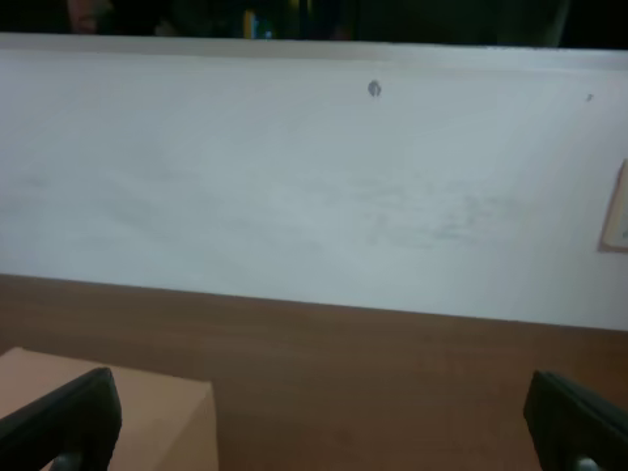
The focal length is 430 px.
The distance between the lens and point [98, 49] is 0.599 meters.
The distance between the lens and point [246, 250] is 0.677 meters.
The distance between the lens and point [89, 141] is 0.651 meters.
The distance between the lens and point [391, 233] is 0.631 meters.
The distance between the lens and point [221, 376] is 0.518 meters.
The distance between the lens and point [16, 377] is 0.359 meters.
